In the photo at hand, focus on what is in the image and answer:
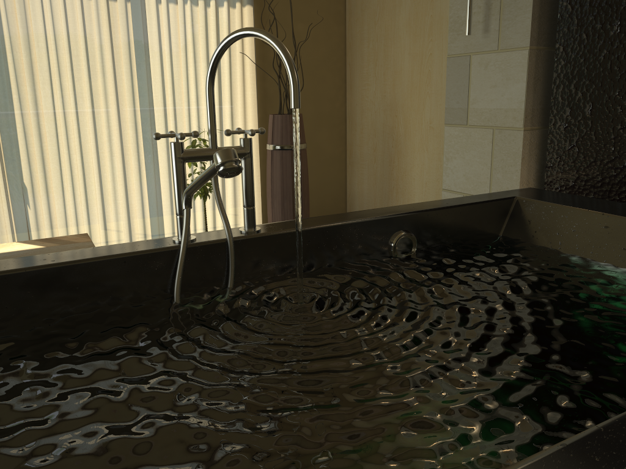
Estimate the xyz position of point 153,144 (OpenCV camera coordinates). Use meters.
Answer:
(-0.96, -0.49, 3.25)

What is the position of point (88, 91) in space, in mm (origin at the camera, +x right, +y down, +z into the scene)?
(-1262, -755, 3044)

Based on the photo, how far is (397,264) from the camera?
1.43 meters

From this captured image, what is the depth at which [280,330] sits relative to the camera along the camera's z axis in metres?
1.04

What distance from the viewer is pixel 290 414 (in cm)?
75

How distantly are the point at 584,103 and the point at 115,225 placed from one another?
2.56 m

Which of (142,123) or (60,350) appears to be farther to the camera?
(142,123)

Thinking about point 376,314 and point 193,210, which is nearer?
point 376,314

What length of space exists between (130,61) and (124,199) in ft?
2.62

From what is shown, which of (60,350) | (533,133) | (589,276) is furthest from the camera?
(533,133)

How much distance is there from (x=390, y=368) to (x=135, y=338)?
480 millimetres

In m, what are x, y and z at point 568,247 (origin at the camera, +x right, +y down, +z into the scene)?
(0.70, 0.06, 1.49)

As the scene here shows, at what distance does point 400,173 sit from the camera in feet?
11.3

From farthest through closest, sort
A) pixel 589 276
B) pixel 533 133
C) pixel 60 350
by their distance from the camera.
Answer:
pixel 533 133
pixel 589 276
pixel 60 350

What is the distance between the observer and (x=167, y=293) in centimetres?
121

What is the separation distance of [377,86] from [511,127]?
146cm

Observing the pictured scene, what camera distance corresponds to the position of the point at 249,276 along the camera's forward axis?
1303 mm

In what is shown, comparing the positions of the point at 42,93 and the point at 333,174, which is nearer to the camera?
the point at 42,93

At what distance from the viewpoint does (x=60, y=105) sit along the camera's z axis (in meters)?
2.99

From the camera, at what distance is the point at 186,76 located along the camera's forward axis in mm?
3279

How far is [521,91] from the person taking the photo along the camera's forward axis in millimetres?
2145

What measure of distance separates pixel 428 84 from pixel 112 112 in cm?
182

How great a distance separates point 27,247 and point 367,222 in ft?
6.11
